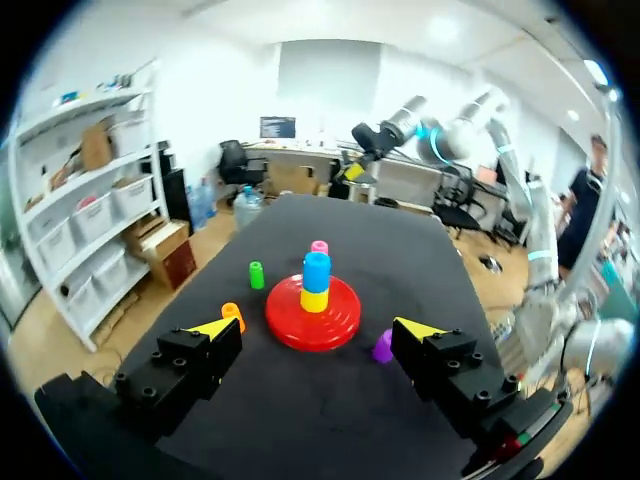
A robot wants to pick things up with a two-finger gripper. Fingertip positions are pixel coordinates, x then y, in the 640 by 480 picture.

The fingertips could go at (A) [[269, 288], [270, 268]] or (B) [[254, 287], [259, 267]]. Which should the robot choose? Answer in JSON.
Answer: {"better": "B", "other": "slips"}

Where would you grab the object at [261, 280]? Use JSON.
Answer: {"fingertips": [[246, 277], [268, 277]]}

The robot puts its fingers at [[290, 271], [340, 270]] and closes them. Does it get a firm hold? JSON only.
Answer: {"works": true}

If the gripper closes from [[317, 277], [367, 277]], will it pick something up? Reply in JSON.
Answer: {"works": false, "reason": "finger_hits_object"}

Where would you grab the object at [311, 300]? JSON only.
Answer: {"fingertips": [[296, 273], [336, 275]]}

